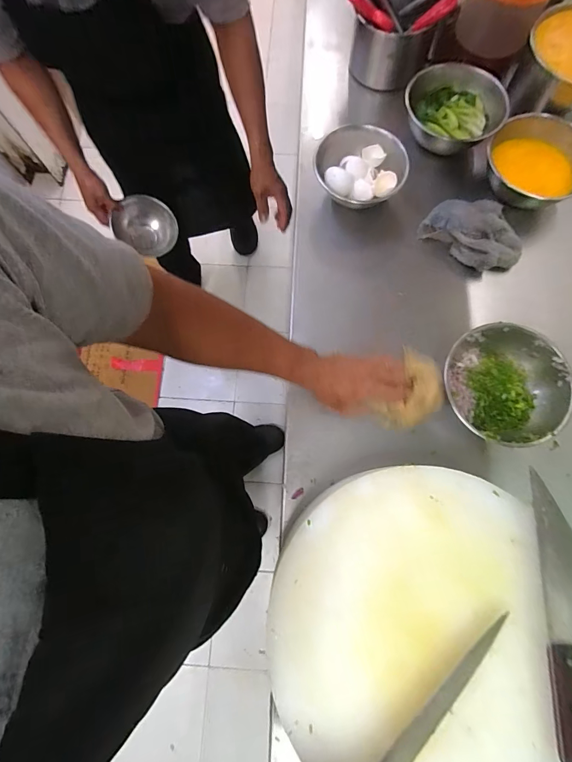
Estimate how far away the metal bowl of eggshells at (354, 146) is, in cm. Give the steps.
Edges: (313, 166), (409, 166)
Real size ≈ 16.5 cm
Size in pixels = 409 - 313 = 96 px
Focal length ≈ 360 px
Depth = focal length · real size / size in pixels = 360 · 16.5 / 96 = 61.9 cm
